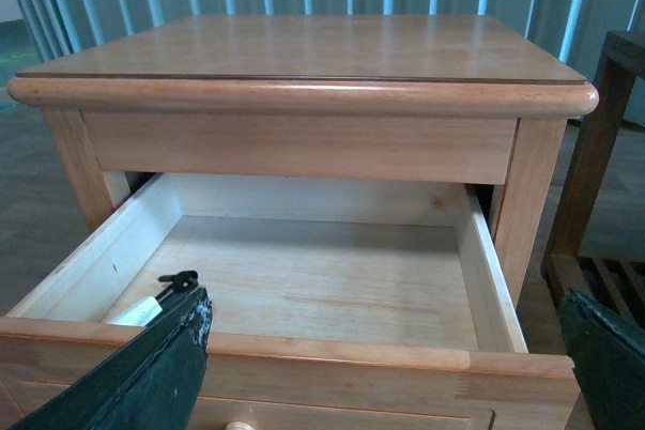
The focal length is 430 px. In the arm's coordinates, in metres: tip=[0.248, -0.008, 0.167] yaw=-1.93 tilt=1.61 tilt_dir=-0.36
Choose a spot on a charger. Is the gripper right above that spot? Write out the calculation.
Charger: at (142, 310)
Where the gripper would land: below the image
Offset right in the image ~ -0.173 m
Offset up in the image ~ 0.182 m
Image right, in the arm's axes = (cos(yaw), sin(yaw)) = (cos(-1.93), sin(-1.93)) = (-0.352, -0.936)
Image up, in the arm's axes = (-sin(yaw), cos(yaw)) = (0.936, -0.352)
Move = offset right * image right + offset up * image up = -0.173 * (-0.352, -0.936) + 0.182 * (0.936, -0.352) = (0.231, 0.098) m
New position = tip + move = (0.248, -0.008) + (0.231, 0.098) = (0.479, 0.090) m
Distance to move = sqrt(0.231**2 + 0.098**2) = 0.251 m
Lined up (within 0.02 m)? 0.251 >= 0.02, so no
